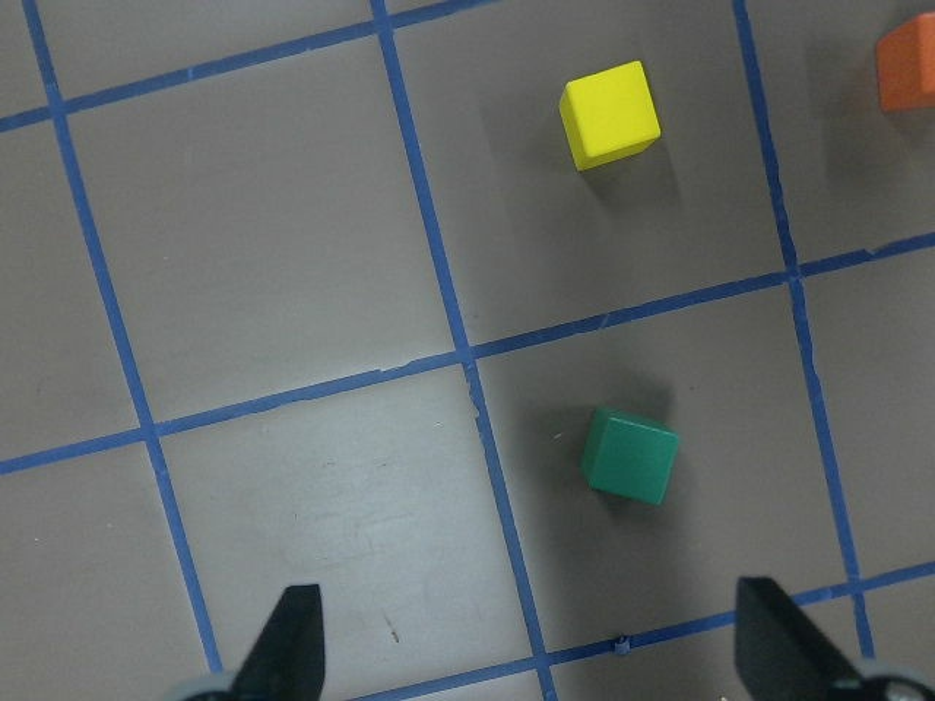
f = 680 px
Please work out how wide the yellow block @ x=608, y=113 is.
=> 0.057 m.
distance from camera to the yellow block @ x=608, y=113?
=> 0.428 m.
How far away from the viewer does the green block @ x=628, y=459 sit?
=> 0.446 m.
